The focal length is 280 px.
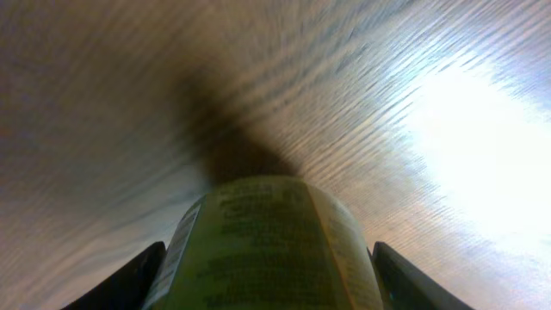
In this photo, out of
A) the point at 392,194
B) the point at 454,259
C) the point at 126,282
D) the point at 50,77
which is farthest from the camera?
the point at 454,259

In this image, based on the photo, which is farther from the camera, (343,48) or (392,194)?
(392,194)

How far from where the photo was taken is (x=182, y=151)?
4.09 inches

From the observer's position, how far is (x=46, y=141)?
3.89 inches

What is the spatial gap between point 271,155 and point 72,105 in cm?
7.0

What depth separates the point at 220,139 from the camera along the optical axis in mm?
102

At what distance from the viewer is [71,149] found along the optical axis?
0.331 ft

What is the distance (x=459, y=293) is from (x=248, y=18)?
18.4 centimetres

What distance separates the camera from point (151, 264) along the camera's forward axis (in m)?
0.076

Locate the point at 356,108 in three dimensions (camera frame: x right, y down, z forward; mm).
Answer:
(30, -16, 99)

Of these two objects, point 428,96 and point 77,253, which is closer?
point 428,96

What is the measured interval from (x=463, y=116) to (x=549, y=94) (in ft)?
0.099

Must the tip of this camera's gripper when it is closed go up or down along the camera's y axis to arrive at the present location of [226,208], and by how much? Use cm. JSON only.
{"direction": "up", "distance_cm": 2.0}

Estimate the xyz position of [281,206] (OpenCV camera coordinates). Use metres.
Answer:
(0.002, 0.014, 0.076)

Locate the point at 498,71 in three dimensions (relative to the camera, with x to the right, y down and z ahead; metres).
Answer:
(0.077, -0.028, 0.095)

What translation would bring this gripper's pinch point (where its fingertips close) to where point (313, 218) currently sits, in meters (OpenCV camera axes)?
(0.011, -0.018, -0.020)

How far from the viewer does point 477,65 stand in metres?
0.093

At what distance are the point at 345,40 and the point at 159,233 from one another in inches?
4.26

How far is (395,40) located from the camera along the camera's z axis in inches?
3.46

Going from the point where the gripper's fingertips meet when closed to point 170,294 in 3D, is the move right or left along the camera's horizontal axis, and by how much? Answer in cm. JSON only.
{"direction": "left", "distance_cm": 2.2}

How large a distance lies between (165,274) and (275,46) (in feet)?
0.234

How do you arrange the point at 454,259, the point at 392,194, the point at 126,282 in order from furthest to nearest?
1. the point at 454,259
2. the point at 392,194
3. the point at 126,282

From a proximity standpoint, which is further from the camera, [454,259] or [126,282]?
[454,259]

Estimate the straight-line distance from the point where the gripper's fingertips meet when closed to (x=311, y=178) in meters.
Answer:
0.035

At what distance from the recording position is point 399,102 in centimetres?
9.8

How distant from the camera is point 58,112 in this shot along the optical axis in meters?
0.094

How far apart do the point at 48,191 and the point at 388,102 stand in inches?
5.29
